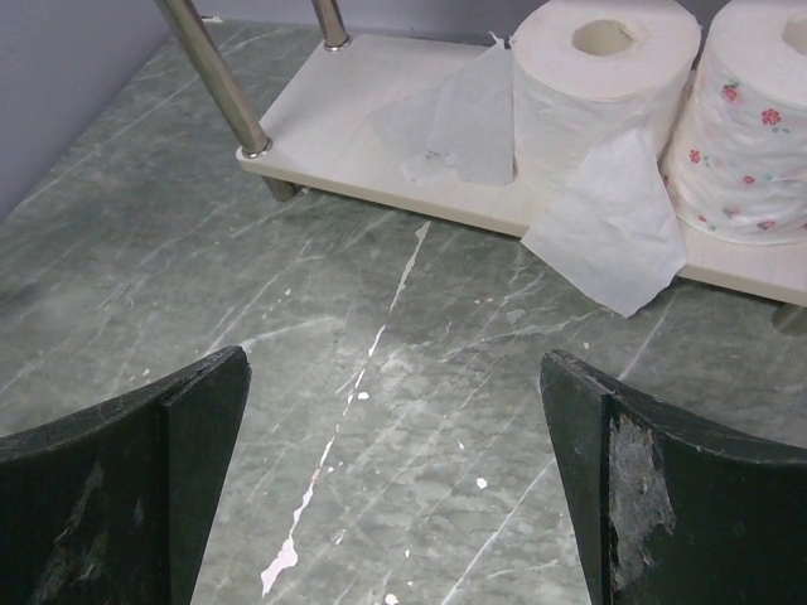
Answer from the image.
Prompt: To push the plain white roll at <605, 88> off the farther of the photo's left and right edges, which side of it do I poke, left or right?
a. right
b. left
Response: a.

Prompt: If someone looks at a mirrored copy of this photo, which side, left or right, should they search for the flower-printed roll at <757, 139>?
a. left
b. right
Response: a.

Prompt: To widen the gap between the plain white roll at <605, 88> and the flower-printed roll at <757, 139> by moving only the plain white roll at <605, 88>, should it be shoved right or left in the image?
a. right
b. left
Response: b.

